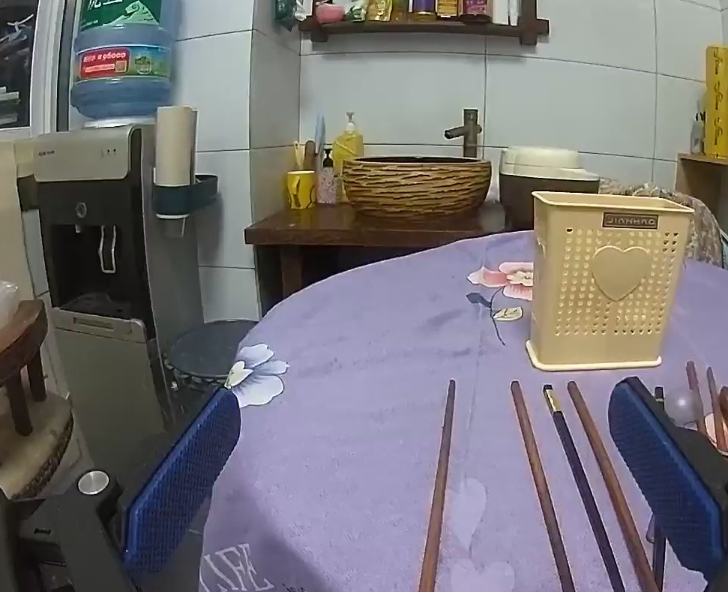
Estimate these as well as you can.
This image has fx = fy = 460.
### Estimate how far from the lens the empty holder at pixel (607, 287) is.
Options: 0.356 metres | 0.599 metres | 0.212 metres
0.356 metres

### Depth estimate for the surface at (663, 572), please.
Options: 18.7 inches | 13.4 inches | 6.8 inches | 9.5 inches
6.8 inches

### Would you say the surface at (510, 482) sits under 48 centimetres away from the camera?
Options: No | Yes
Yes

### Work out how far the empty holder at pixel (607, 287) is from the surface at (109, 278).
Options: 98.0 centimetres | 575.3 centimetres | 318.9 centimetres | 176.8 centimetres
98.0 centimetres

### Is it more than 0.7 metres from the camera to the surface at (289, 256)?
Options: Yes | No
Yes

